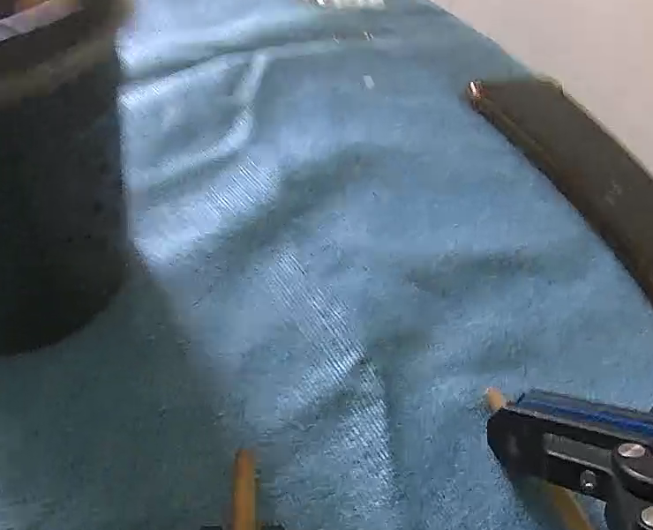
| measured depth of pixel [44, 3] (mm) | 83 |
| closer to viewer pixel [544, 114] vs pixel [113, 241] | pixel [113, 241] |
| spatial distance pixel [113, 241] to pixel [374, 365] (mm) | 86 |
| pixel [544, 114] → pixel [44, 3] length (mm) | 268 |
